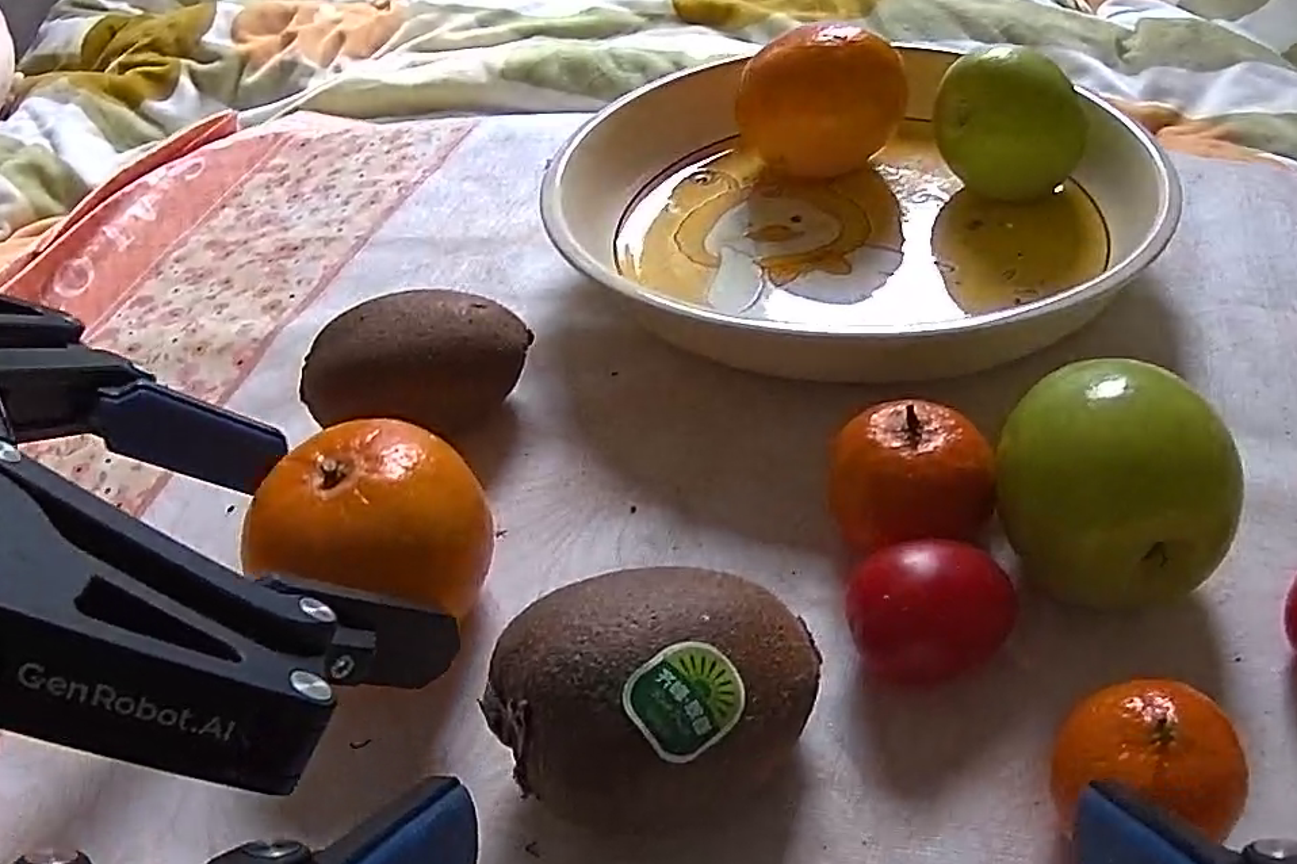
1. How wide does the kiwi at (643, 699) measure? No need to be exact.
~62 millimetres
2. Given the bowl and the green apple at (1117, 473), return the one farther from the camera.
the bowl
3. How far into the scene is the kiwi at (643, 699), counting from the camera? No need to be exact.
~168 millimetres
